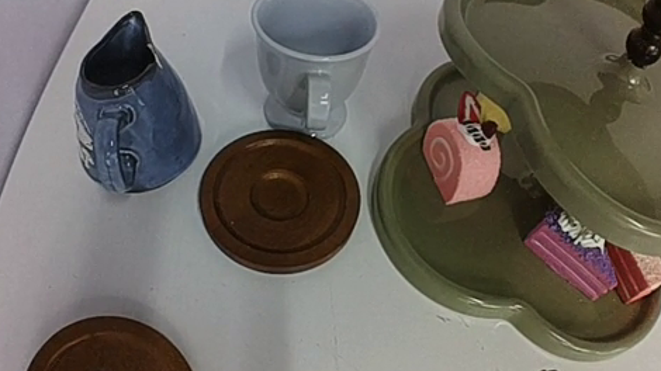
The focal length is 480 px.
If the length of the brown saucer at (x=280, y=194) is found by multiplying the length of the pink roll cake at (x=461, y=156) by some factor, would a factor bigger than 1 be wrong?
no
In a largest-first ranking, would it be wrong to place the brown saucer at (x=280, y=194) behind the pink roll cake?
yes
